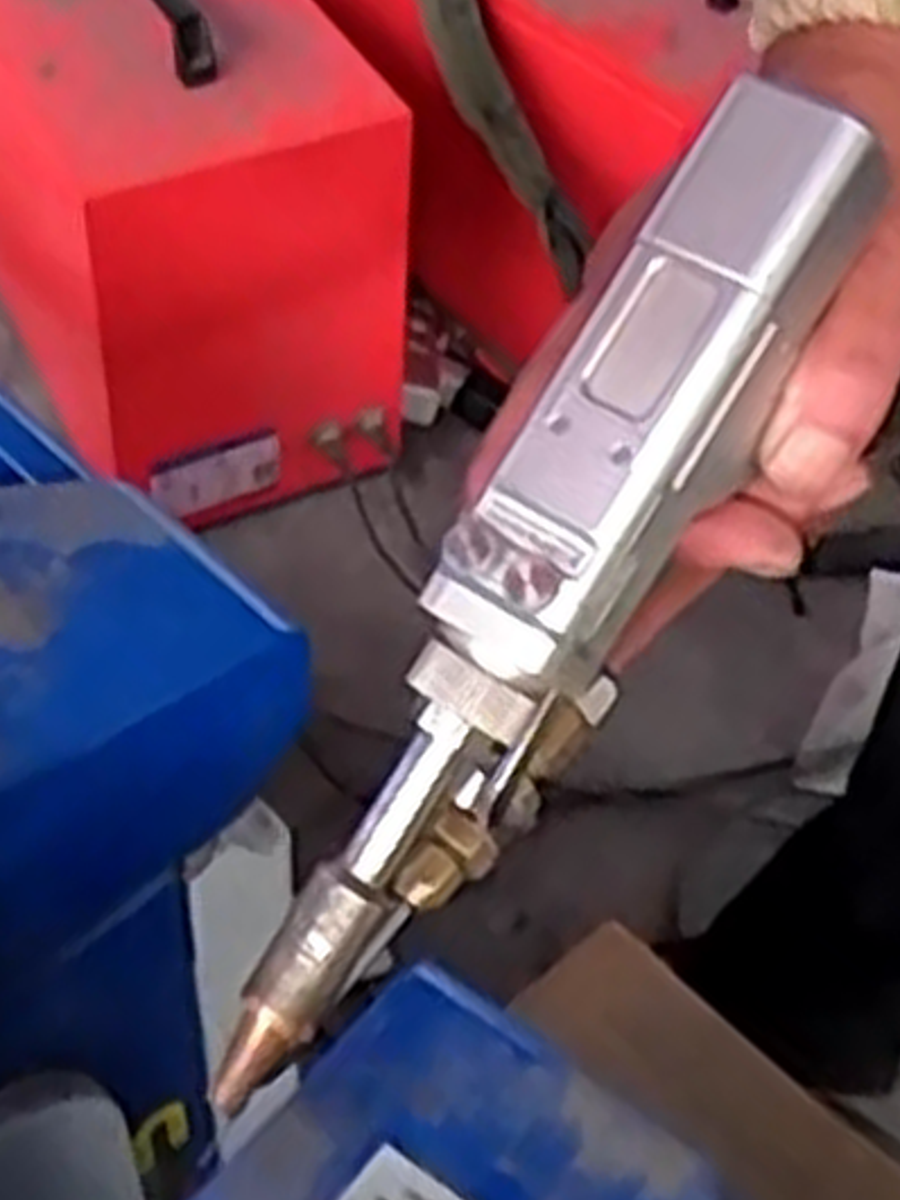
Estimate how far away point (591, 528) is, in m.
0.351
